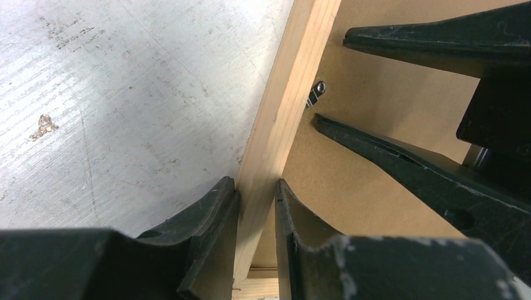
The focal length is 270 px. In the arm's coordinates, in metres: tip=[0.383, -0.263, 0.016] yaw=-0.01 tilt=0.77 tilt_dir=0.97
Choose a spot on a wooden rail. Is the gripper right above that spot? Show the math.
Wooden rail: at (294, 93)
Going straight down, the gripper lands at: (254, 184)
Error right in the image ≈ 0.018 m
Error up in the image ≈ 0.049 m
Image right, in the arm's axes = (cos(yaw), sin(yaw)) = (cos(-0.01), sin(-0.01)) = (1.000, -0.010)
Image up, in the arm's axes = (-sin(yaw), cos(yaw)) = (0.010, 1.000)
Move = error right · image right + error up · image up = 0.018 · (1.000, -0.010) + 0.049 · (0.010, 1.000) = (0.018, 0.049) m
Goal = tip + move = (0.383, -0.263) + (0.018, 0.049) = (0.401, -0.214) m
Length of the move = √(0.018² + 0.049²) = 0.052 m
Lined up (within 0.02 m)? 0.052 ≥ 0.02, so no
